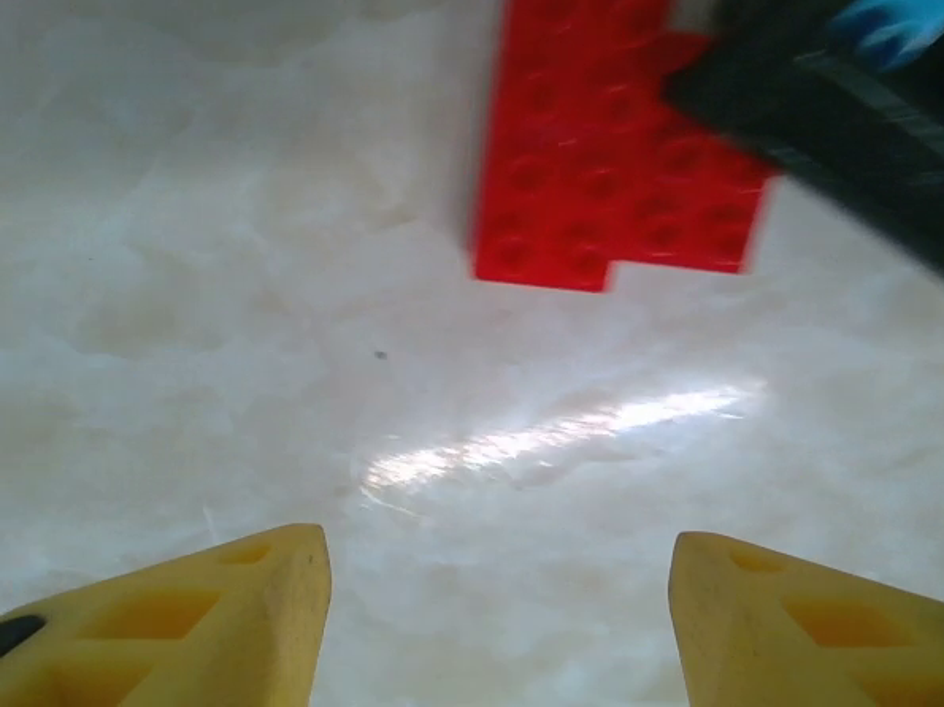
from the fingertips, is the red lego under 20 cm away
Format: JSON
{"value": true}
